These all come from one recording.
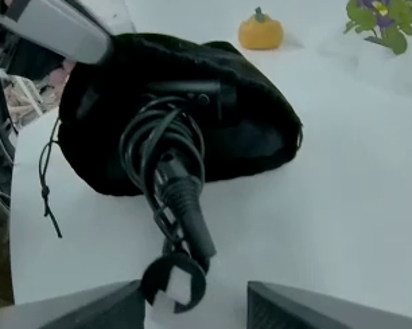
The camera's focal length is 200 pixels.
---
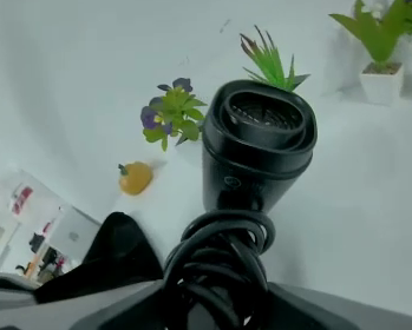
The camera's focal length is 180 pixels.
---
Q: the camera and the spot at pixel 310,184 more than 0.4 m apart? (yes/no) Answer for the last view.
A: No
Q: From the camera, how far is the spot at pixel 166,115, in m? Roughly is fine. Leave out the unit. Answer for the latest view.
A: 0.27
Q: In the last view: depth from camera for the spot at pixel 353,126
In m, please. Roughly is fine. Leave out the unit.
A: 0.19
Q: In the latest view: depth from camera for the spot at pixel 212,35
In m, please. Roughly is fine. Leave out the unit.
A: 0.27
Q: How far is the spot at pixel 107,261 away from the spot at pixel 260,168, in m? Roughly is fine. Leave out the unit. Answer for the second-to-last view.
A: 0.14
